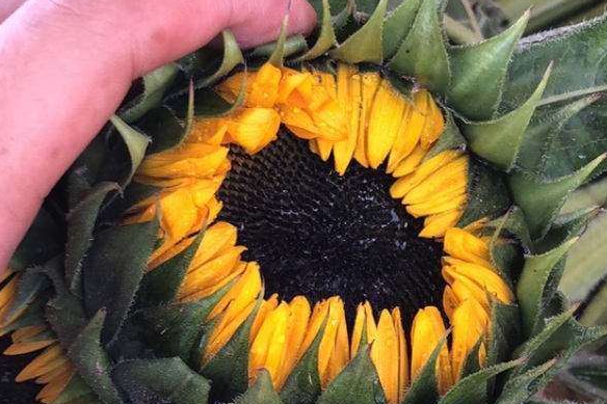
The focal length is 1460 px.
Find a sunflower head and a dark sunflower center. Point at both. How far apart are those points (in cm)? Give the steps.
Sunflower head: pixel (305, 252), depth ≈ 28.8 cm
Dark sunflower center: pixel (327, 231), depth ≈ 29.0 cm
Difference in the image plane ≈ 0.6 cm
Depth difference = 29.0 − 28.8 = 0.2 cm
Distance = √(difference in the image plane² + depth difference²) = √(0.6² + 0.2²) = 0.6 cm
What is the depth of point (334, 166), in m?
0.296
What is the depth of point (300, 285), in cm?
28.6
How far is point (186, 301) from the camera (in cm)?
28.6
